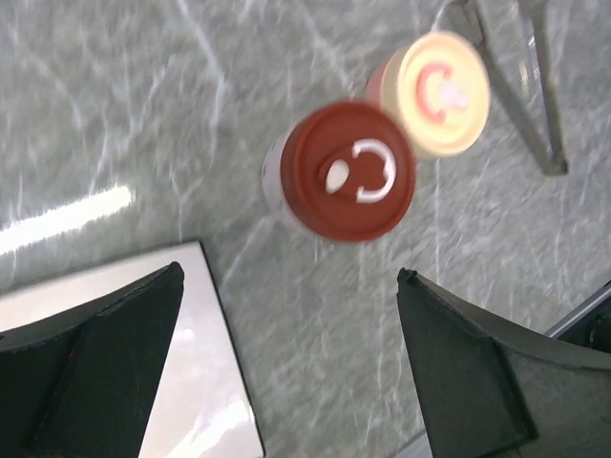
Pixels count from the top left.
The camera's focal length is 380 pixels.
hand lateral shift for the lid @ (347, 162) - 1.5 inches right
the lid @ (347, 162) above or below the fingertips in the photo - above
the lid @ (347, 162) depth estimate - 11.5 inches
